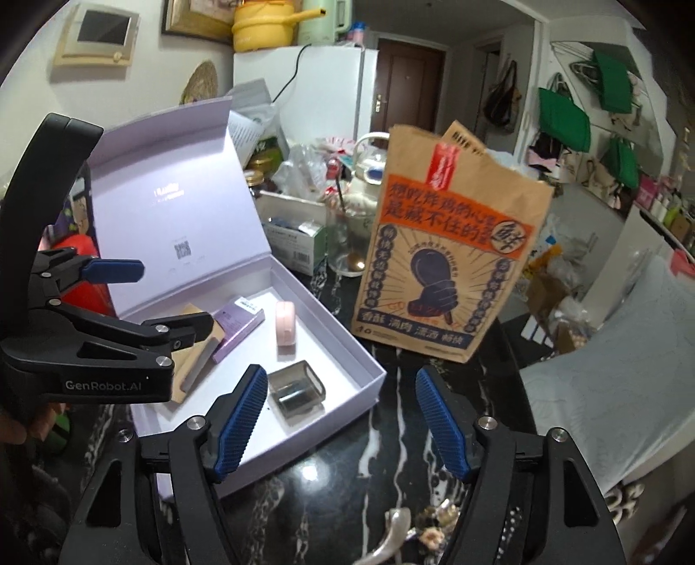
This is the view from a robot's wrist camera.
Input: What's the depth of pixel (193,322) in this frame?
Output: Approx. 13.5 centimeters.
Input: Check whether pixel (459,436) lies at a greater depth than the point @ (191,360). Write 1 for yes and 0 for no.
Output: 0
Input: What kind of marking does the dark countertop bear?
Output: The dark countertop is marked with white, marble-like veins.
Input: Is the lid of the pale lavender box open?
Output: Yes, it is open.
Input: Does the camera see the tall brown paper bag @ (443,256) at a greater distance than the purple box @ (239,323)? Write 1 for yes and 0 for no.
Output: 0
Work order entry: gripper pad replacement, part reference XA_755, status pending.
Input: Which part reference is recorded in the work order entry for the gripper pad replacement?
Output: XA_755
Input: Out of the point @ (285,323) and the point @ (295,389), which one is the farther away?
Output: The point @ (285,323).
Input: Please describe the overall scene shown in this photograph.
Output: The photograph shows a cluttered domestic interior with a dark countertop in the foreground, on which an open pale box holding several small items stands near a printed paper bag. Black gripper parts with blue pads frame the view. Behind them are a white refrigerator, a brown door and green bags hanging on the wall.
